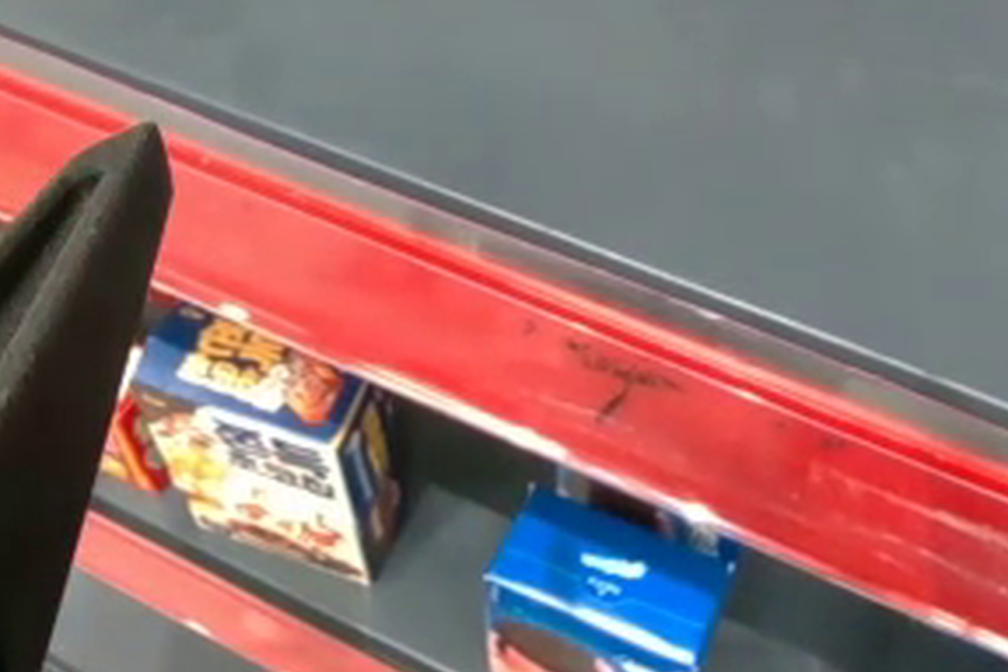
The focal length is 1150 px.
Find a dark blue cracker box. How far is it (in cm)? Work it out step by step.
Location: (603, 600)
Edge pixels: (493, 573), (702, 661)
Apparent size = √((702 − 493)² + (661 − 573)²) = 227 px
Real size ≈ 8.8 cm
Distance = focal length × real size ÷ apparent size = 1150 × 8.8 ÷ 227 = 44.6 cm
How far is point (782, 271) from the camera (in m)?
0.266
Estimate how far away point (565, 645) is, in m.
0.481
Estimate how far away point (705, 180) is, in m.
0.280
